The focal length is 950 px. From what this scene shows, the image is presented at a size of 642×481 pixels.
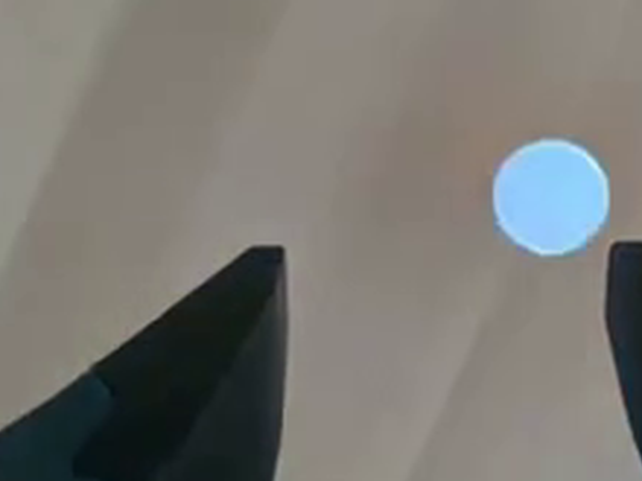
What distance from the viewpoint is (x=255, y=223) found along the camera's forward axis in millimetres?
286

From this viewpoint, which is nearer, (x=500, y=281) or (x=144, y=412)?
(x=144, y=412)

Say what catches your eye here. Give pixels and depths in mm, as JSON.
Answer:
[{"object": "white cap", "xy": [550, 193], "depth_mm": 215}]

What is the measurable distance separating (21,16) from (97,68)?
0.097ft

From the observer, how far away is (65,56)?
28.7 centimetres

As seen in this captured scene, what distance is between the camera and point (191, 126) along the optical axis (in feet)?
0.935

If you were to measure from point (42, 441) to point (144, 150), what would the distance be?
22.8 cm

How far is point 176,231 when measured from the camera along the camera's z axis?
0.290 meters

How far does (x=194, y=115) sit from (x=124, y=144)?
2.4 centimetres

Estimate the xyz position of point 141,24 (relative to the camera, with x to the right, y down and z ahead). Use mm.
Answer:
(-55, -67, 283)

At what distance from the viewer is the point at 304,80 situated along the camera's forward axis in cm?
27.9

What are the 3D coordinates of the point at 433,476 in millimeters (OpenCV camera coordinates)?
(34, 70, 290)

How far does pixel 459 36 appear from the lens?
0.271m

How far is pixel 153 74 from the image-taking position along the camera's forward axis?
11.19 inches

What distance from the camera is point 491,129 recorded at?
0.896ft

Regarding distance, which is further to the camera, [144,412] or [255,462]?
[255,462]

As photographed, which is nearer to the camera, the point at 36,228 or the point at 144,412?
the point at 144,412

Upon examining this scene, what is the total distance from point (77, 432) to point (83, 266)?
23.6 centimetres
